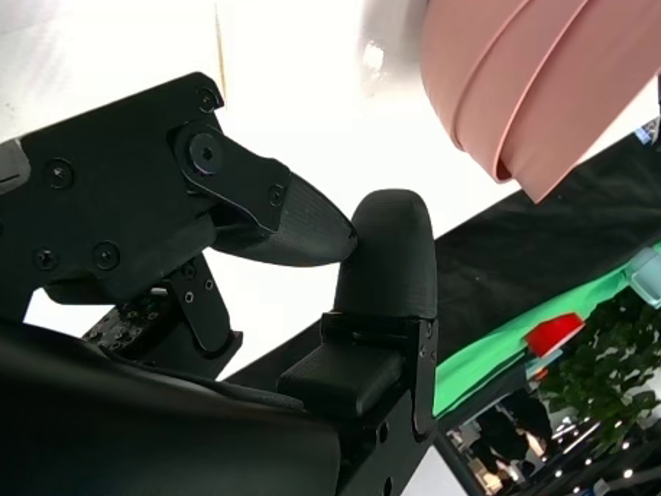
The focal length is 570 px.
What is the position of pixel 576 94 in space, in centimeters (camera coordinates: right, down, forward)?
(10.7, -6.6, 24.6)

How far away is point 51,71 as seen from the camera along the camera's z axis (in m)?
0.203

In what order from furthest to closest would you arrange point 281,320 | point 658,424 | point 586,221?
1. point 658,424
2. point 586,221
3. point 281,320

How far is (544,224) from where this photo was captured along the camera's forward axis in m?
0.888

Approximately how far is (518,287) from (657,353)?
3130 millimetres

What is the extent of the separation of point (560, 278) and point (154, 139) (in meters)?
0.857

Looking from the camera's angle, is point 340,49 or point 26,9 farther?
point 340,49

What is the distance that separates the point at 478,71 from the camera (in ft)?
0.890

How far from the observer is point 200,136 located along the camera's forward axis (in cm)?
8.7

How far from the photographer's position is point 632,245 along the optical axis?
2.934 feet

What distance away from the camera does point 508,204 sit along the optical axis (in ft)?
2.916

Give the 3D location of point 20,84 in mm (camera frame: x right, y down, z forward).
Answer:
(-105, -55, 200)

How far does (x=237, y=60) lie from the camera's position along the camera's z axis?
0.252 metres

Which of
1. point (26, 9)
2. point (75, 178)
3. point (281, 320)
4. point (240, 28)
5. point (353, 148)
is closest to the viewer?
point (75, 178)

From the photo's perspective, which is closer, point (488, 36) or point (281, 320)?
point (488, 36)

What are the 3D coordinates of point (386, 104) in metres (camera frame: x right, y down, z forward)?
(0.034, -0.086, 0.350)

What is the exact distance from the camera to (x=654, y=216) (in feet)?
3.021

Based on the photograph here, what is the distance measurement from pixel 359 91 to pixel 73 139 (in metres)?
0.264

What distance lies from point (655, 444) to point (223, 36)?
5.115 metres

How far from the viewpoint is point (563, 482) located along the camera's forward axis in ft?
14.022

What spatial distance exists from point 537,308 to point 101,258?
2.721ft

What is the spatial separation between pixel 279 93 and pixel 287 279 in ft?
0.687
